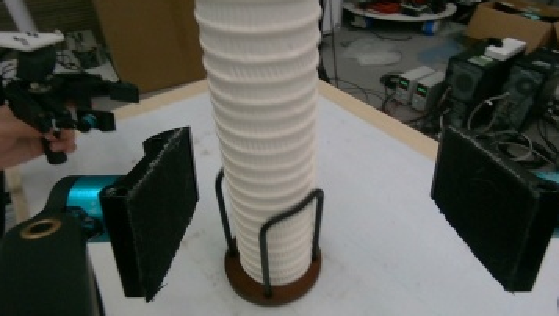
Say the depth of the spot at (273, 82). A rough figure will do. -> 21 centimetres
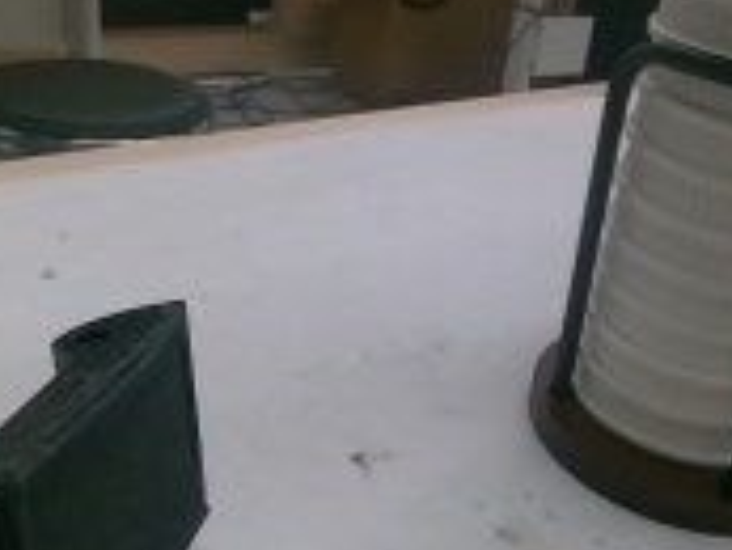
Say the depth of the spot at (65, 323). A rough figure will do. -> 33 centimetres
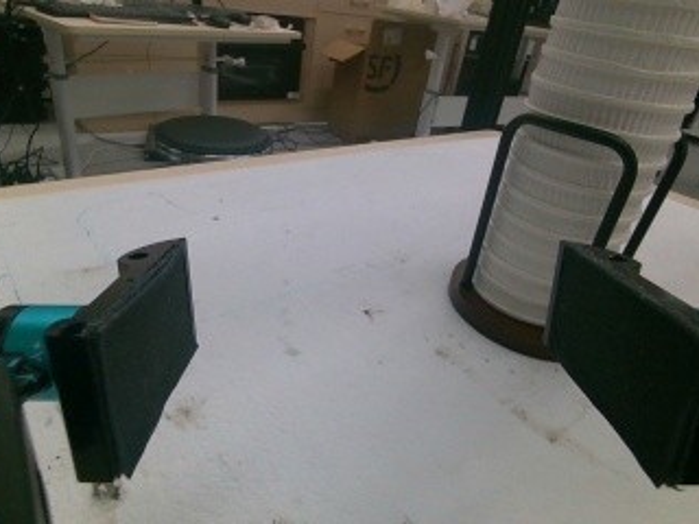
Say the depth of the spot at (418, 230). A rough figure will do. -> 41 centimetres
